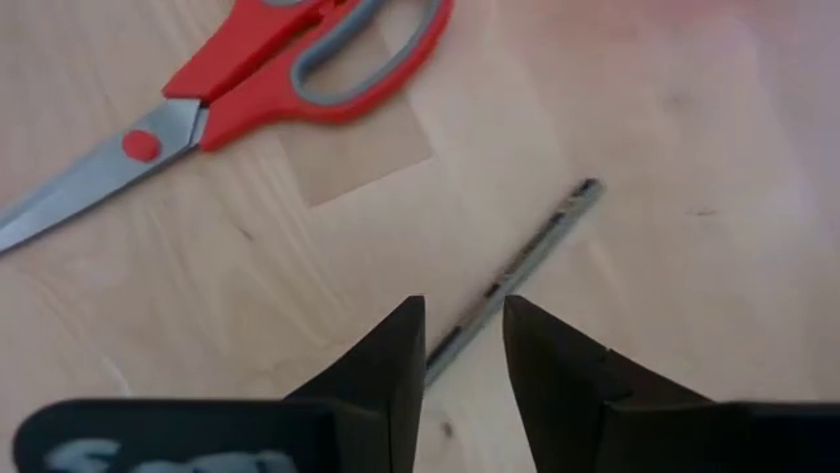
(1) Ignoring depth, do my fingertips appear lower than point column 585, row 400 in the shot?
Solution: no
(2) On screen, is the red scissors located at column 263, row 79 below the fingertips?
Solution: no
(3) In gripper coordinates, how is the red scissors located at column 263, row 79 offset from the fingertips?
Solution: left: 6.2 centimeters, up: 5.6 centimeters and forward: 5.0 centimeters
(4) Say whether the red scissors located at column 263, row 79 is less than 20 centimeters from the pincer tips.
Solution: yes
